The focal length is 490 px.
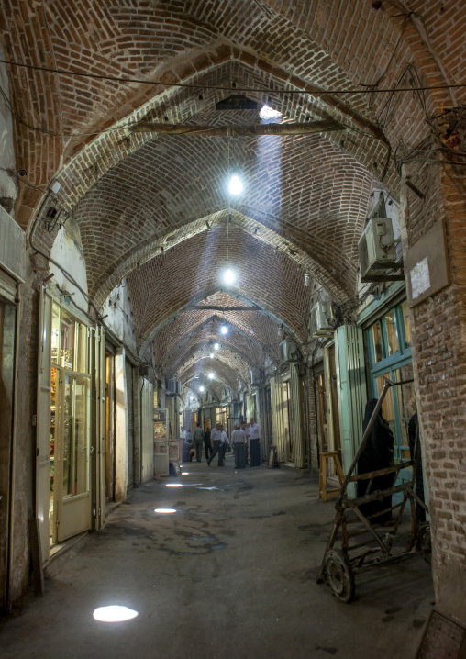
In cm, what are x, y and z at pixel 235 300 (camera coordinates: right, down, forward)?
(8, -100, 1698)

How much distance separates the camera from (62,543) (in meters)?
5.86

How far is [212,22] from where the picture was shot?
17.7 feet

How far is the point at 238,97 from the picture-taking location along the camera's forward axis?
6828 mm

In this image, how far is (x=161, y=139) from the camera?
771cm

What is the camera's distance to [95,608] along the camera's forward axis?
409cm

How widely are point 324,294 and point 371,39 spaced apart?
687 cm

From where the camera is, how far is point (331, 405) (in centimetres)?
1114

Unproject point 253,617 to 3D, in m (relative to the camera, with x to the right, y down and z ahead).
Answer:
(0.16, 2.24, 3.83)

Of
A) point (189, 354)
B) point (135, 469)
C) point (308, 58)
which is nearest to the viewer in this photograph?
point (308, 58)

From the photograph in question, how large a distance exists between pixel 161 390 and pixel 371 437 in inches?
583

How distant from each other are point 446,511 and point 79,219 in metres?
6.17

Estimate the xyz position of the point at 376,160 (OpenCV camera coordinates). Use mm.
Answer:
(1728, -2038, 5914)

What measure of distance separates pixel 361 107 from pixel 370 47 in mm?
759

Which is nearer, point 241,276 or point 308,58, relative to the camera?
point 308,58

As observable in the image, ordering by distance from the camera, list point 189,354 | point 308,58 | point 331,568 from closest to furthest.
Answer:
point 331,568 → point 308,58 → point 189,354

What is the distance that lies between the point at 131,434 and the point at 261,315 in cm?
695

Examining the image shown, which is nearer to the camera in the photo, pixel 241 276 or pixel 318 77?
pixel 318 77

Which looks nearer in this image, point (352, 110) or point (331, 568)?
point (331, 568)

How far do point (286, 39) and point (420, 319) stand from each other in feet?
10.8

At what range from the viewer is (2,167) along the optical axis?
4.60m

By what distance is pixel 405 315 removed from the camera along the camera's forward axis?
7.07 meters

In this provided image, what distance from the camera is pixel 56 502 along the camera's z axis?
587cm
